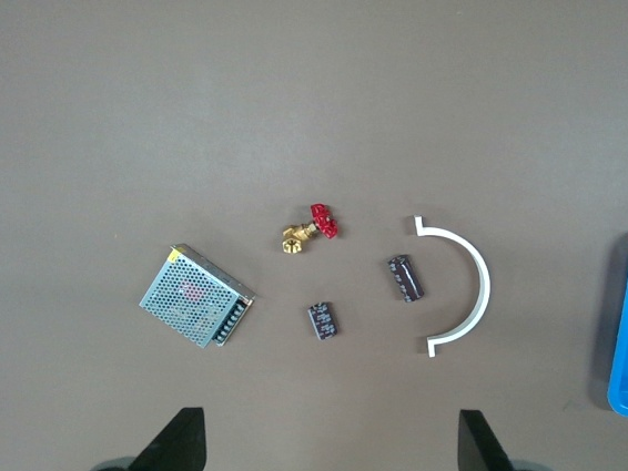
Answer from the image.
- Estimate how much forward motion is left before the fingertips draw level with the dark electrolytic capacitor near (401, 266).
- approximately 43.1 cm
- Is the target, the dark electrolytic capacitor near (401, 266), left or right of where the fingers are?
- right
